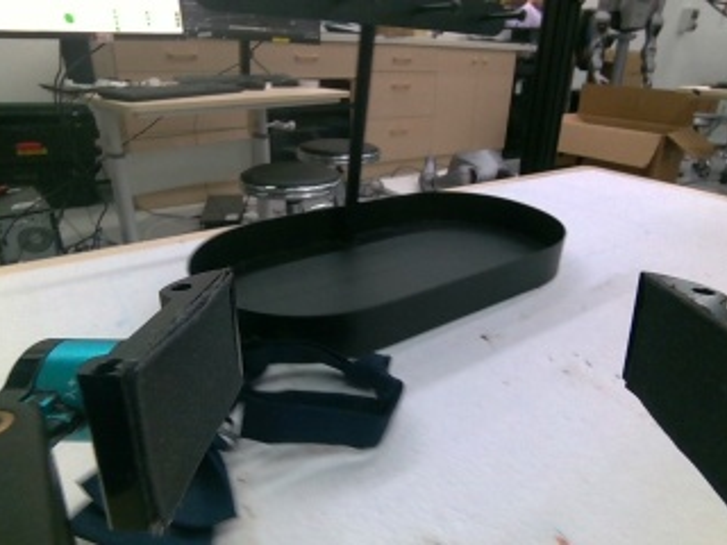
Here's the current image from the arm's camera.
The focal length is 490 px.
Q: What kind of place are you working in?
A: It looks like a lab or workshop, with workbenches, drawers, stools and equipment around.
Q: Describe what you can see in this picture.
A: Two dark gripper fingers are over a white table holding a black oval tray with an upright post, a dark blue fabric item and a shiny teal object, with stools, drawers and a cardboard box in the background.
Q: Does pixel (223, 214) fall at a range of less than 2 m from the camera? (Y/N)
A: N.
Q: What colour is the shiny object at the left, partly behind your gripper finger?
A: Teal and black
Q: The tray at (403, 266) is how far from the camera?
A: 0.38 m, roughly.
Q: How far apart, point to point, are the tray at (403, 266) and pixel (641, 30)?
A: Looks like 3.62 m.
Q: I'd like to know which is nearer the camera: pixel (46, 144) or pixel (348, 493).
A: Pixel (348, 493) is the nearer one.
